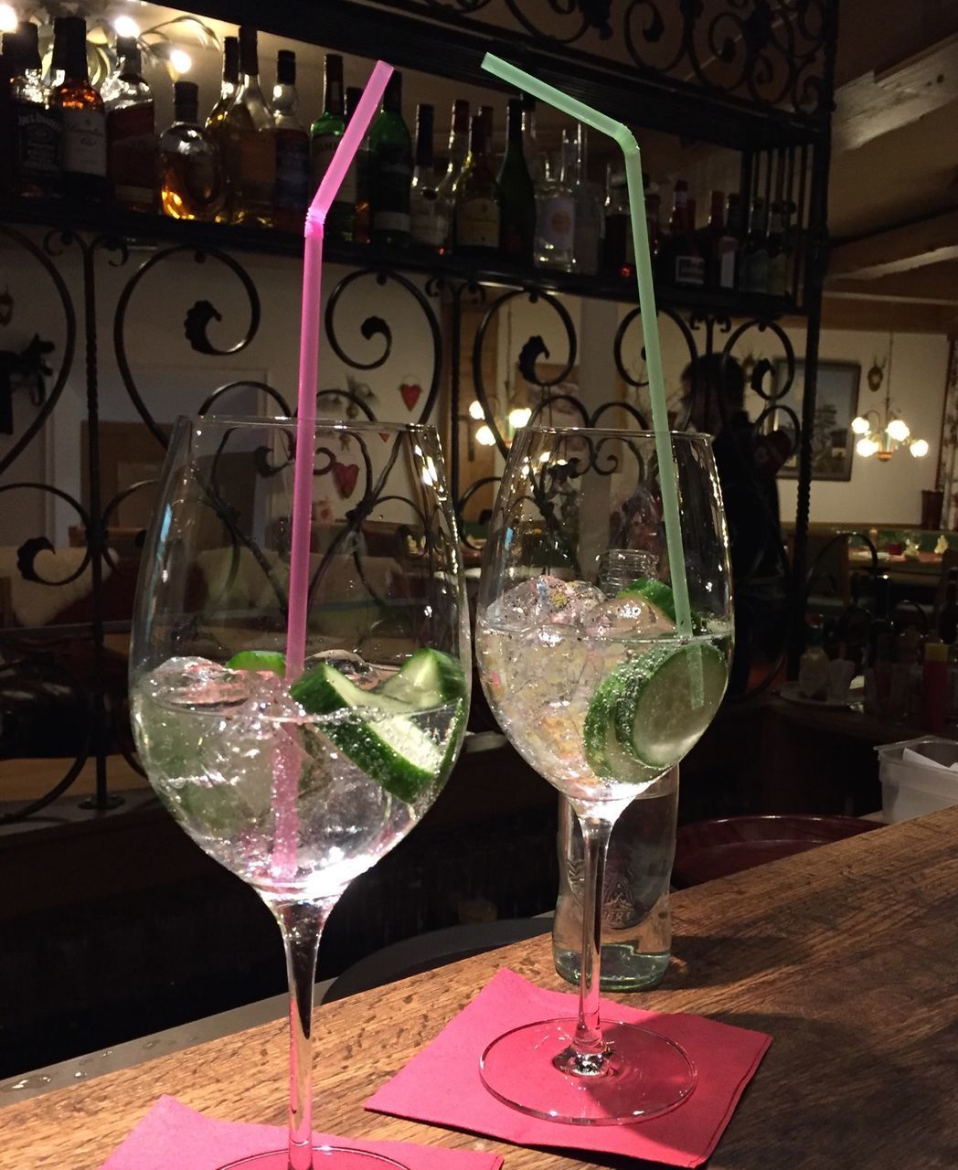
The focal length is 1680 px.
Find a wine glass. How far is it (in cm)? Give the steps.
Location: (598, 707)
Edge pixels: (584, 1123), (607, 430)
Size in the image = √((607 − 584)² + (1123 − 430)²) = 693 px
Real size ≈ 22.8 cm
Distance from the camera = focal length × real size ÷ size in the image = 1680 × 22.8 ÷ 693 = 55.3 cm
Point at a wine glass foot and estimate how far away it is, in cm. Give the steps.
Location: (590, 1085)
Edge pixels: (480, 1068), (695, 1080)
Size in the image = √((695 − 480)² + (1080 − 1068)²) = 215 px
Real size ≈ 7.0 cm
Distance from the camera = focal length × real size ÷ size in the image = 1680 × 7.0 ÷ 215 = 54.7 cm
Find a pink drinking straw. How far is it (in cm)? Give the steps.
Location: (308, 453)
Edge pixels: (279, 874), (377, 61)
Size in the image = √((377 − 279)² + (874 − 61)²) = 819 px
Real size ≈ 22.3 cm
Distance from the camera = focal length × real size ÷ size in the image = 1680 × 22.3 ÷ 819 = 45.7 cm
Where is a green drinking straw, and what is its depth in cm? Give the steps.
Location: (645, 301)
Edge pixels: (552, 86), (688, 633)
Size in the image = √((688 − 552)² + (633 − 86)²) = 564 px
Real size ≈ 17.9 cm
Distance from the camera = focal length × real size ÷ size in the image = 1680 × 17.9 ÷ 564 = 53.3 cm
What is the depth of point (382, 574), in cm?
48.6
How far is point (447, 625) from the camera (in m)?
0.488
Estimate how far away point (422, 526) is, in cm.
48.9
